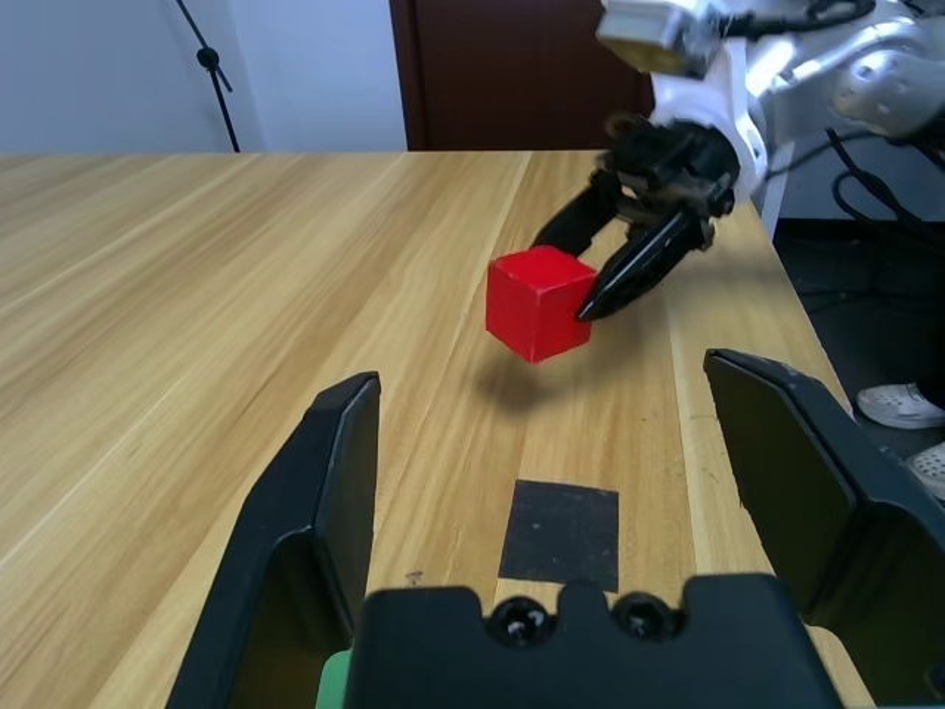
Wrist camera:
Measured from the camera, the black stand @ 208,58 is 178.5 centimetres away.
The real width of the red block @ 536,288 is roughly 4.7 centimetres.
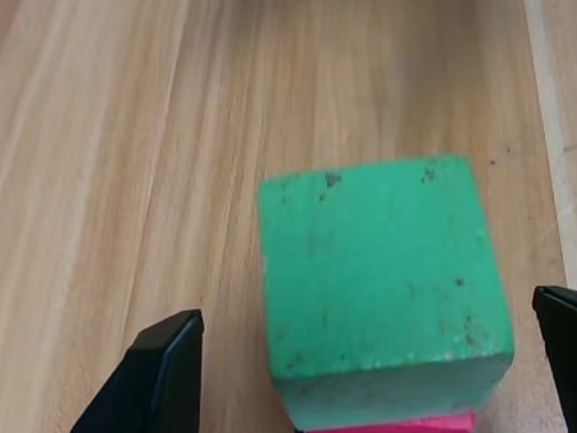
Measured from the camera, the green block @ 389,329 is 9.9 centimetres away.
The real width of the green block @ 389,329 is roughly 4.0 centimetres.
